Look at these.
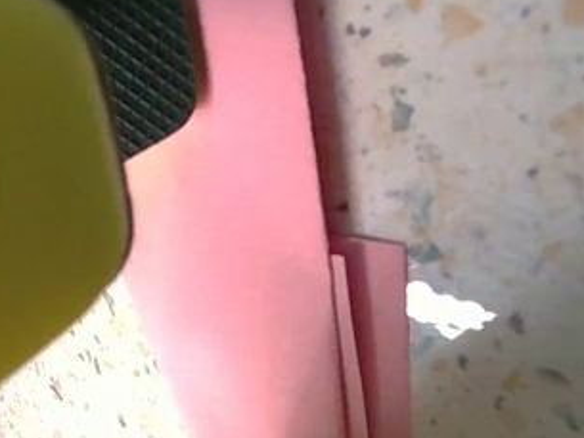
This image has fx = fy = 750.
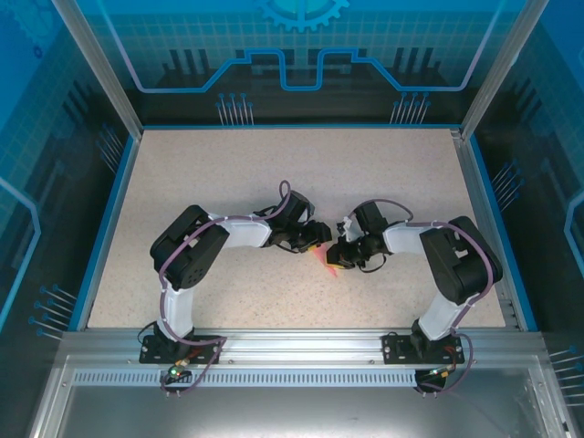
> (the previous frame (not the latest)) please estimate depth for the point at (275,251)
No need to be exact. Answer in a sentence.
The estimated depth of the point at (275,251) from the camera is 8 centimetres.
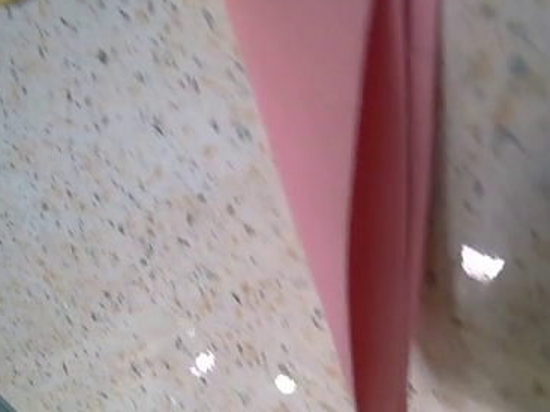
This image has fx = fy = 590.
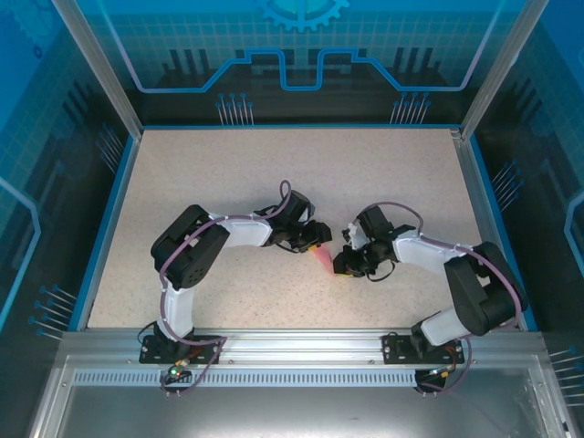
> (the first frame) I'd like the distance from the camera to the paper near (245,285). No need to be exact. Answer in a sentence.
Seen from the camera, the paper near (245,285) lies at a depth of 8 centimetres.
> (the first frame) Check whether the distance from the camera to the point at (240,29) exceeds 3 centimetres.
yes
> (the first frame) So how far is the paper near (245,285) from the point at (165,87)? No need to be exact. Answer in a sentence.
Measured point to point, the paper near (245,285) and the point at (165,87) are 2 centimetres apart.
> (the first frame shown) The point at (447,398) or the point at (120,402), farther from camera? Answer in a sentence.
Looking at the point at (447,398) and the point at (120,402), the one further back is the point at (120,402).
